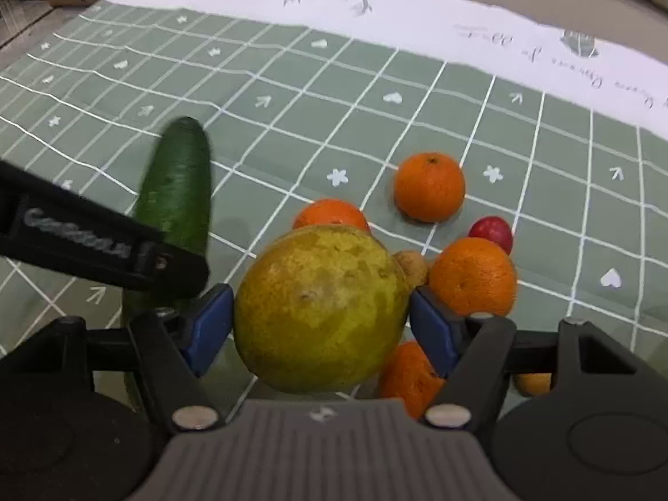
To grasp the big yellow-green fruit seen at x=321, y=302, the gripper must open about 5.2cm.
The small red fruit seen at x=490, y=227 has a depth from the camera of 22.6cm.
